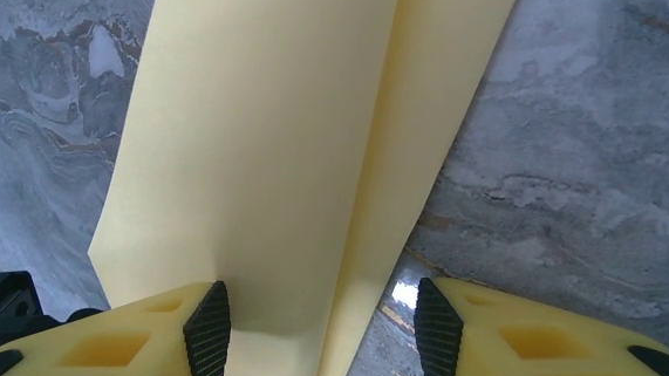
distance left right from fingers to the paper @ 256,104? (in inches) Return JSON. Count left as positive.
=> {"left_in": 0.6}
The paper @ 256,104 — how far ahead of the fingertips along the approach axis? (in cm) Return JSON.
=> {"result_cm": 2.6}
